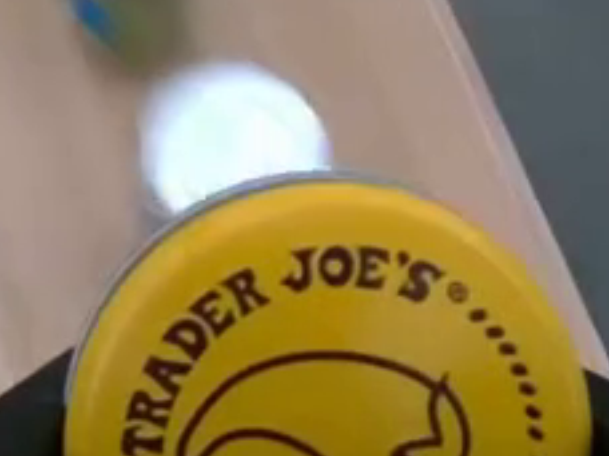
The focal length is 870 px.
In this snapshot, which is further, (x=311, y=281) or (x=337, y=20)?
(x=337, y=20)

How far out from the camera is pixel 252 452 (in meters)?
0.08

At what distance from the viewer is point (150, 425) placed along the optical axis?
0.247 feet

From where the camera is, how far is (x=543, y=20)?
1.38 metres

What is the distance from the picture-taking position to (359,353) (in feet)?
0.25

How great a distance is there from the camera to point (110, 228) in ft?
1.54

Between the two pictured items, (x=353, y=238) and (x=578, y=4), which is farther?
(x=578, y=4)

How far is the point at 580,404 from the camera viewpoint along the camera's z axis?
8.2 cm

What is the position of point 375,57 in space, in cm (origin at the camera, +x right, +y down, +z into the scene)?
(2.9, -7.1, 36.9)

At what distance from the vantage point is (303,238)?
7.7cm

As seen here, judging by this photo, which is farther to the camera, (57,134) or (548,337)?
(57,134)

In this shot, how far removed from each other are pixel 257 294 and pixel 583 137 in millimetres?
1333

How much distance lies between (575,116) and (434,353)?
52.59 inches

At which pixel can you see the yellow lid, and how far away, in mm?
[324,438], 76 mm

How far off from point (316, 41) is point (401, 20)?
39mm

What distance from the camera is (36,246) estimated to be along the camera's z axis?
0.46m

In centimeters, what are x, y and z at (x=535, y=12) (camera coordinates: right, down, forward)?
(35.3, -33.3, 138.1)
